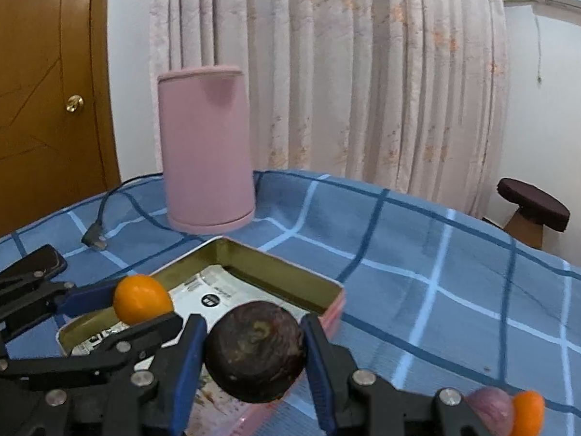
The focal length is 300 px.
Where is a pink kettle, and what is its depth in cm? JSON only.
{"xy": [204, 154], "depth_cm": 36.3}
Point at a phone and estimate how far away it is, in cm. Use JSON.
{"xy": [43, 260], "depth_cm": 33.2}
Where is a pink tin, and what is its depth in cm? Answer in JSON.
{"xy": [298, 275], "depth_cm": 26.4}
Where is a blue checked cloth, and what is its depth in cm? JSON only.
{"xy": [429, 265], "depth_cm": 31.8}
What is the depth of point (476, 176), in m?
1.674
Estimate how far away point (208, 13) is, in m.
0.746
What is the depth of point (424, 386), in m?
0.193
